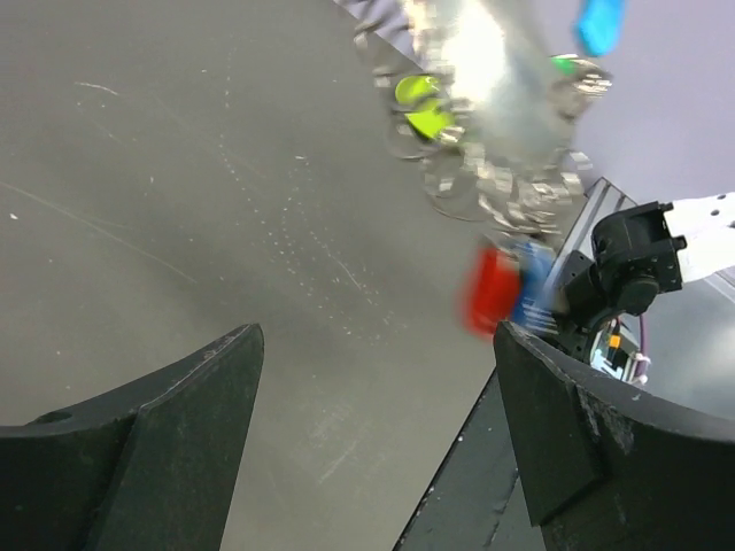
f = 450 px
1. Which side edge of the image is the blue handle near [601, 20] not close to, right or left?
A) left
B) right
A) left
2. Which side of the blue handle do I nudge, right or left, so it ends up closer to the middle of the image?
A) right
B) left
A) right
